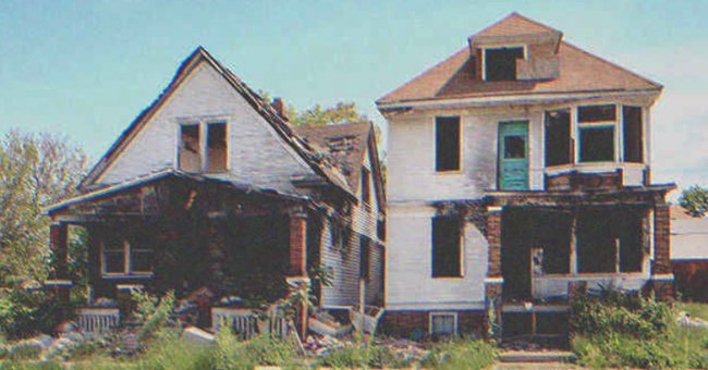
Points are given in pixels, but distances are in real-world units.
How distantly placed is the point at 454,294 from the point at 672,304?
18.5 ft

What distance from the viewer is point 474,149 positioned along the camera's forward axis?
819 inches

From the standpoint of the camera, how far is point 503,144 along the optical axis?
68.2 ft

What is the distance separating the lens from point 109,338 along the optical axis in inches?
686

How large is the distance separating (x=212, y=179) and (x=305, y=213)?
2.56 metres

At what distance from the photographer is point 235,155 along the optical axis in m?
22.4

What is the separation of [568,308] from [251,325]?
7704 mm

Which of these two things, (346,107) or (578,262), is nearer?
(578,262)

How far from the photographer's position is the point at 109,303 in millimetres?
19922

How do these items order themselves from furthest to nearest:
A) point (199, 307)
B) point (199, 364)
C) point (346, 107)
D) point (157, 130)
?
1. point (346, 107)
2. point (157, 130)
3. point (199, 307)
4. point (199, 364)

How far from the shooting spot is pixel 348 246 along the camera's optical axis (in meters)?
24.9

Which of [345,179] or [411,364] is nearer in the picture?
[411,364]

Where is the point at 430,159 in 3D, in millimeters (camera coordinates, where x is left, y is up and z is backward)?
(-2135, 712, -21016)

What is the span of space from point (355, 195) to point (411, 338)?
5960 mm

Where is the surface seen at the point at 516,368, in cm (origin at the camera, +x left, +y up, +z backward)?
(-326, -367, -1512)

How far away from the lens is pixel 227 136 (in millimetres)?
22594

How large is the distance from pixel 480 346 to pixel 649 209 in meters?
6.47

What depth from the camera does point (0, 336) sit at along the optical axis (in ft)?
59.0

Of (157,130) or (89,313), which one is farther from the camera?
(157,130)

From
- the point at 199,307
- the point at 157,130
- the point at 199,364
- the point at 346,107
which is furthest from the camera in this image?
the point at 346,107

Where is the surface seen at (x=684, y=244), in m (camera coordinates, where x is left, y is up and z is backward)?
(-14.19, -2.55, -32.44)

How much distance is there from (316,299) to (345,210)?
4.48 m

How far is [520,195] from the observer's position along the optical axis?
1888cm
